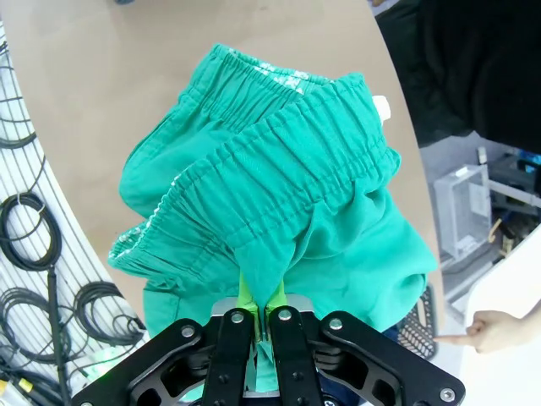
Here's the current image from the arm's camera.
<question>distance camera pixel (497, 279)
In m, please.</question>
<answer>around 0.727m</answer>
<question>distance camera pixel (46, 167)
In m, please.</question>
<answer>around 0.509m</answer>
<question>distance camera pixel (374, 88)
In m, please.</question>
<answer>around 0.479m</answer>
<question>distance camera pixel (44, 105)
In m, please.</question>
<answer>around 0.365m</answer>
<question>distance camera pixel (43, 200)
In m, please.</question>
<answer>around 0.523m</answer>
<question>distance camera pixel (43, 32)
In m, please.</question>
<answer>around 0.330m</answer>
